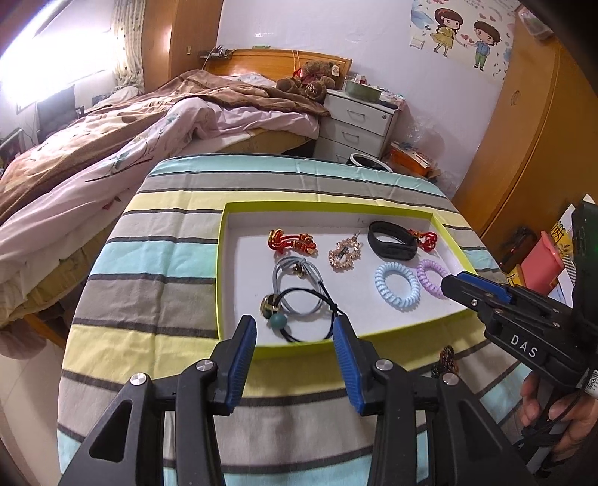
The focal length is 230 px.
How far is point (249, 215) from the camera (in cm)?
23.7
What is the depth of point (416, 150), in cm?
132.1
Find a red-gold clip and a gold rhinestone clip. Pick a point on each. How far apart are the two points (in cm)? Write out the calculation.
Red-gold clip: pixel (292, 243), depth ≈ 23.1 cm
Gold rhinestone clip: pixel (346, 254), depth ≈ 23.8 cm
Gap across the image ≈ 5.8 cm
Depth gap = 23.8 − 23.1 = 0.7 cm
Distance = √(gap across the image² + depth gap²) = √(5.8² + 0.7²) = 5.8 cm
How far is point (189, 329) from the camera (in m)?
0.159
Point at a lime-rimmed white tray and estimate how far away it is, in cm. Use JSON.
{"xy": [239, 209], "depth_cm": 23.0}
